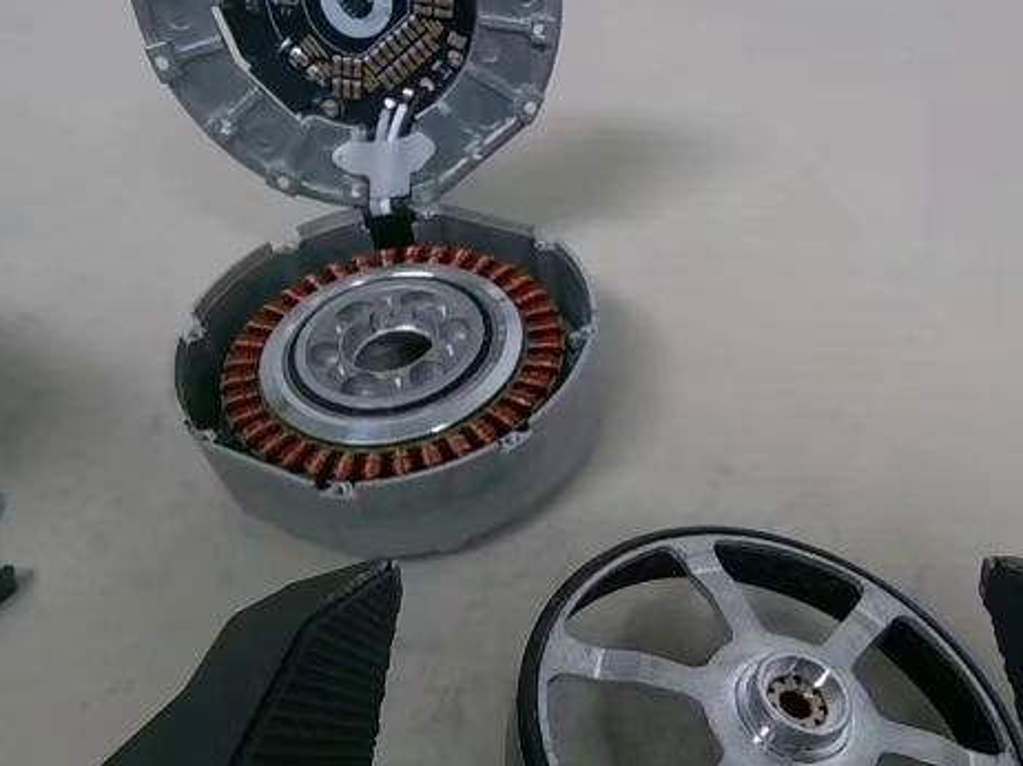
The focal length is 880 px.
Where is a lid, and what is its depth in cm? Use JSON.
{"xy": [362, 80], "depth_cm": 20.8}
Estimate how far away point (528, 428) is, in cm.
17.6
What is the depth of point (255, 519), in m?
0.197
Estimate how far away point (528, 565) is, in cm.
18.8
